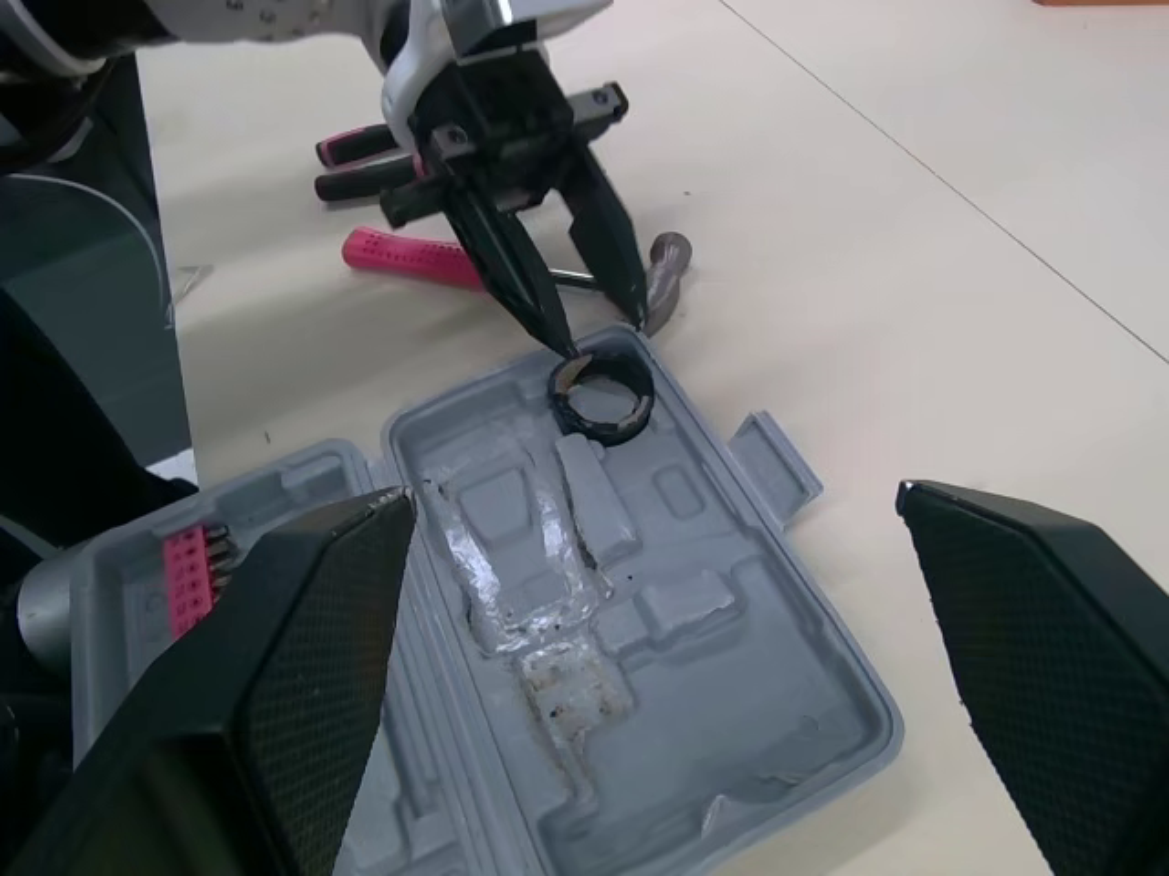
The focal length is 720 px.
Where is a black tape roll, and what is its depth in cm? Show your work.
Location: (610, 364)
Endpoints: (552, 410), (653, 385)
Size in pixels = √((653 − 552)² + (410 − 385)²) = 104 px
Actual size ≈ 4.4 cm
Depth = focal length × actual size / size in pixels = 720 × 4.4 / 104 = 30.5 cm
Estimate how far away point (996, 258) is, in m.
0.341
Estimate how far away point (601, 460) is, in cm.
29.1
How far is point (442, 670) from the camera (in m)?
0.245
